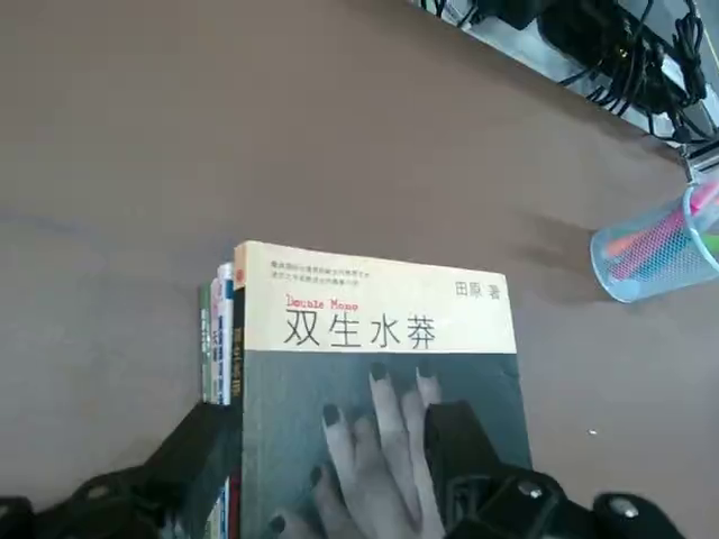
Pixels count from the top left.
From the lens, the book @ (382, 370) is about 21.5 centimeters away.
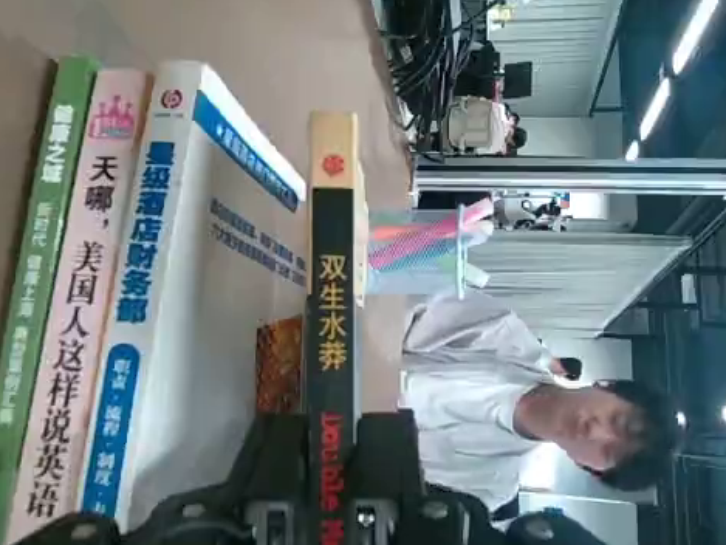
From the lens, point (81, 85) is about 16.9 centimeters away.
